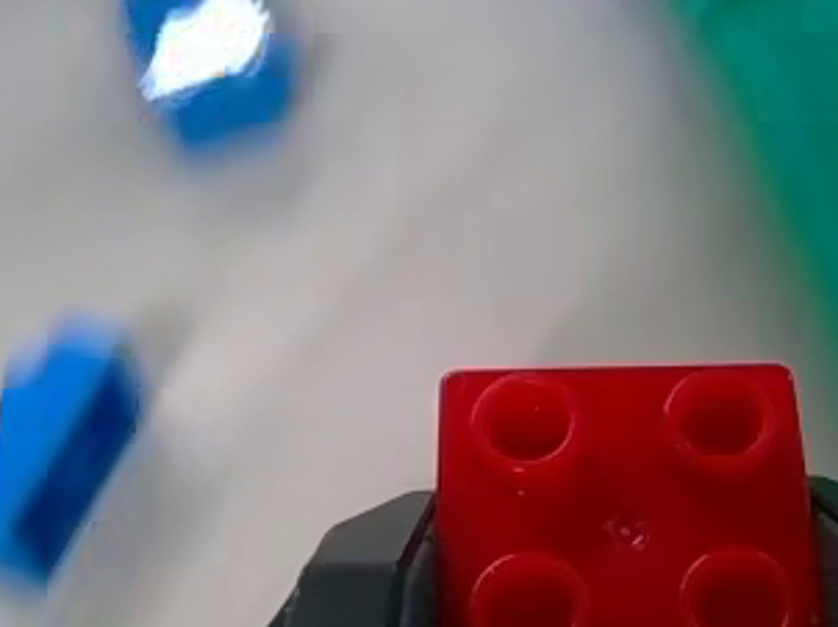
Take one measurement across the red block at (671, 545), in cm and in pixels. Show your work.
Physical span ≈ 3.0 cm
Endpoints: (439, 549), (814, 543)
Apparent span = √((814 − 439)² + (549 − 543)²) = 375 px
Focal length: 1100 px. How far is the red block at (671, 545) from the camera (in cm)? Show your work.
Depth = focal length × physical span / apparent span = 1100 × 3.0 / 375 = 8.8 cm
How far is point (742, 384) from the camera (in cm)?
9.3
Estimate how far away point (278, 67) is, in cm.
19.8
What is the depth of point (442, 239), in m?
0.19
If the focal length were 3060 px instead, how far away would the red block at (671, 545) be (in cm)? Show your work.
Depth = focal length × physical span / apparent span = 3060 × 3.0 / 375 = 24.5 cm
